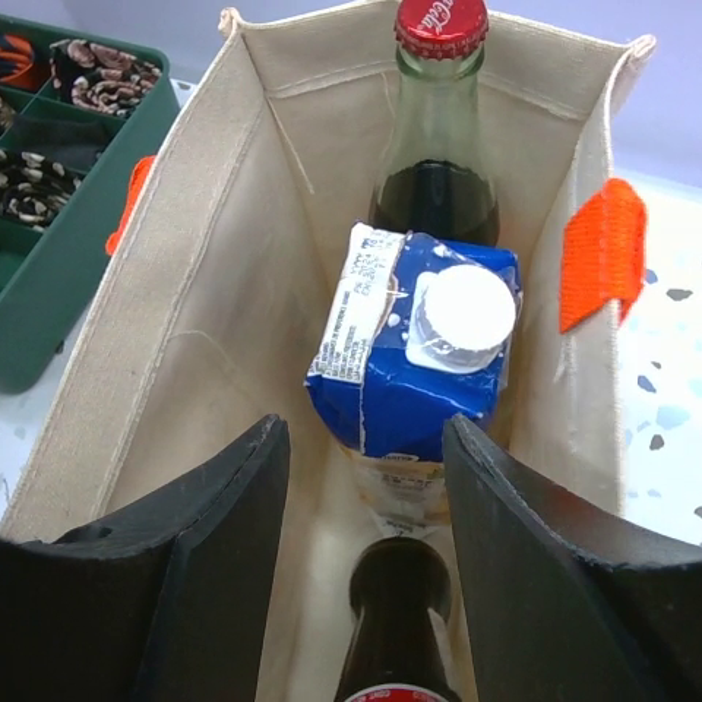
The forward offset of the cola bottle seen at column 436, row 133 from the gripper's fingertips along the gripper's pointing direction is 4.4 inches.
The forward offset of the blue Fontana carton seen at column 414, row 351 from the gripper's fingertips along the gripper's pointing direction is 1.4 inches.
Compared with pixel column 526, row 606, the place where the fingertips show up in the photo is higher.
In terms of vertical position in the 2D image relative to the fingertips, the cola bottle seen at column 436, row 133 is further up.
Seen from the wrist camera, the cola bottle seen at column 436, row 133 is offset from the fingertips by 1.0 inches right.
